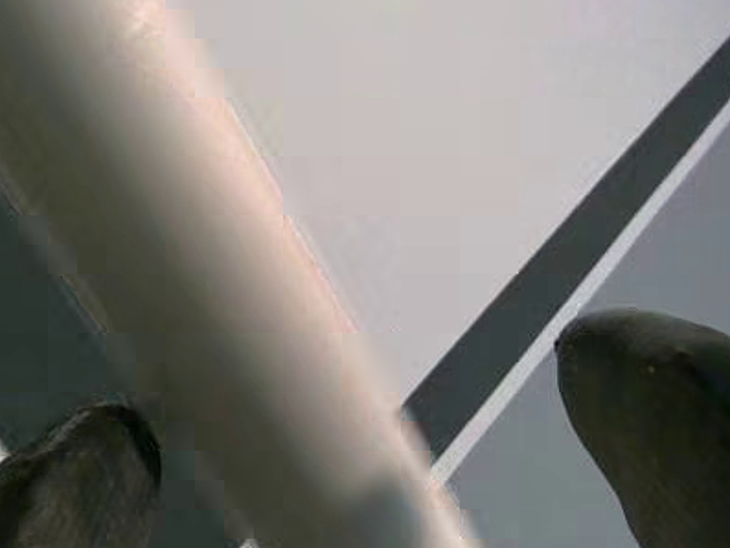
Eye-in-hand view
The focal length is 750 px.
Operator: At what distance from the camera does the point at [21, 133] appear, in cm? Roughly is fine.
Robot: 7 cm
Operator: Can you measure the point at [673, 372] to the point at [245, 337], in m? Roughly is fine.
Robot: 0.04 m
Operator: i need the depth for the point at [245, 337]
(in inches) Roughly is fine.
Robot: 3 in
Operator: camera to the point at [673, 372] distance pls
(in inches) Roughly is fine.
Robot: 3 in
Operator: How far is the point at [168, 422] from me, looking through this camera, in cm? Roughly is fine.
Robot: 9 cm
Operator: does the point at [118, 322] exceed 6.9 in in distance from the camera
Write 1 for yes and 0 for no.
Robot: 0
